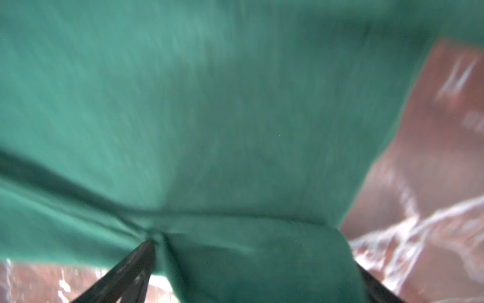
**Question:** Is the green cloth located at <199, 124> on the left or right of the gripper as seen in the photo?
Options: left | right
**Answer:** left

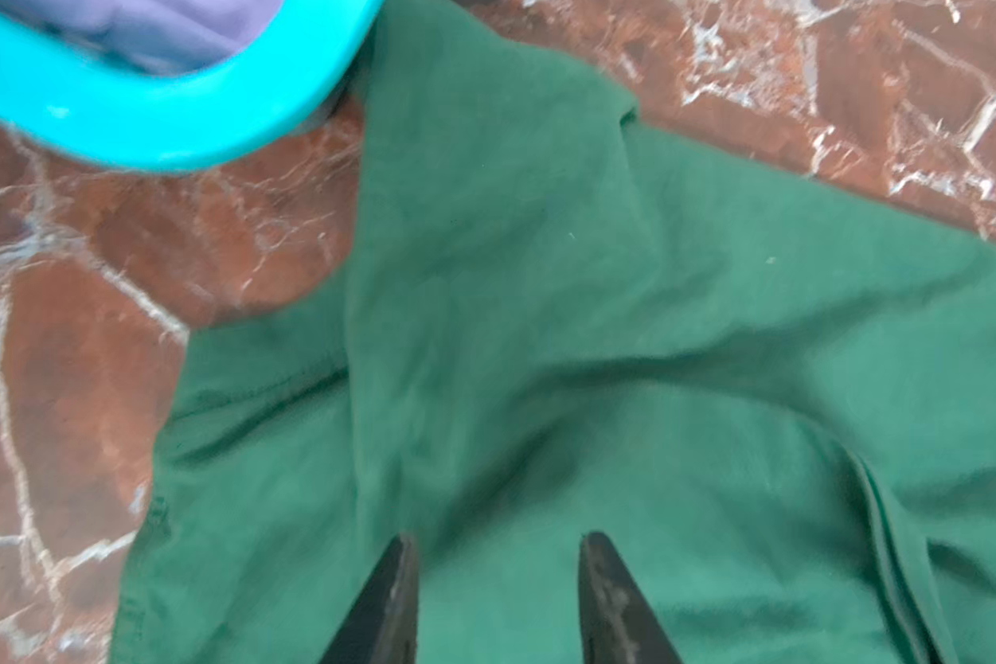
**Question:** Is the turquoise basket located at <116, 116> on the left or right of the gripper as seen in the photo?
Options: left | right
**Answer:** left

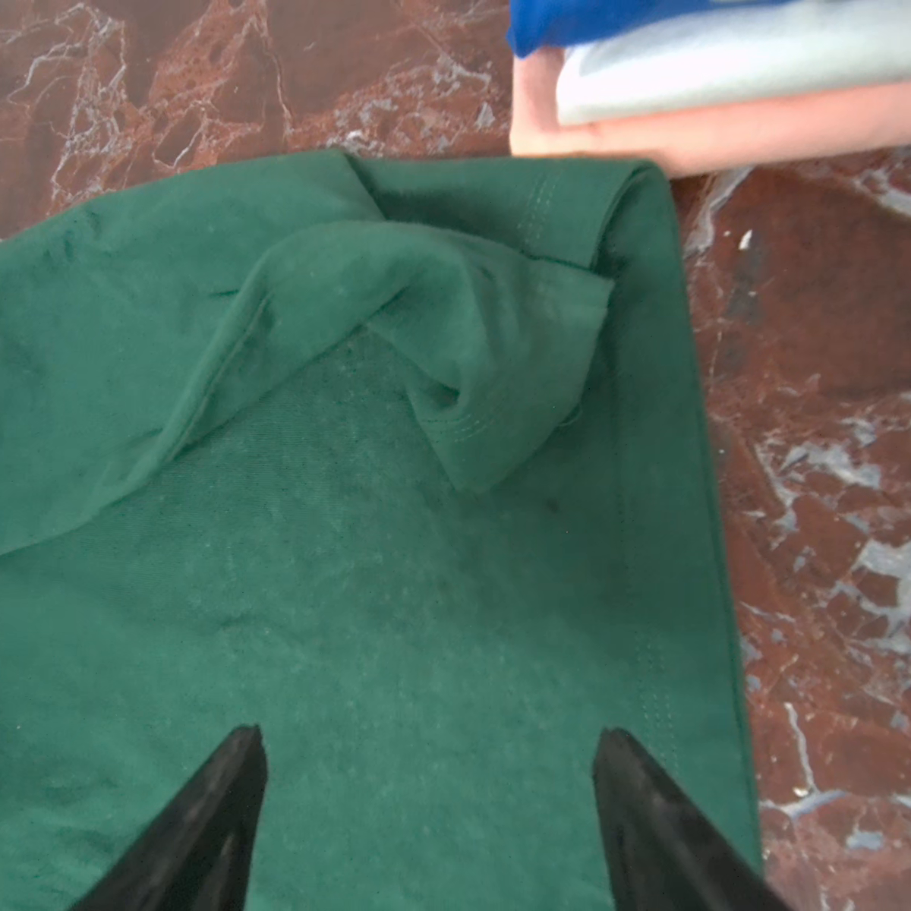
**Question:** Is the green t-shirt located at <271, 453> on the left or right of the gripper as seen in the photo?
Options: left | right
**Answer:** left

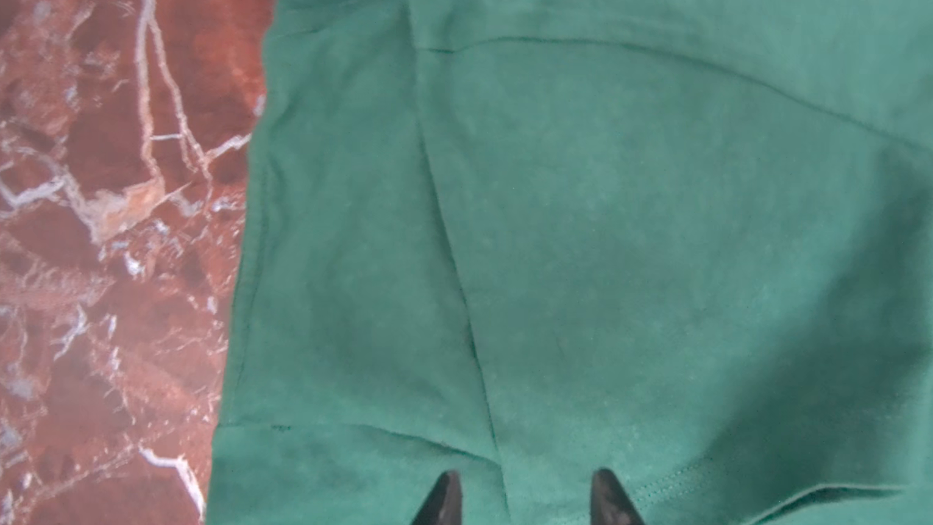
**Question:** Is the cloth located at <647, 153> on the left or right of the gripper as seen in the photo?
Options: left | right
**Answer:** right

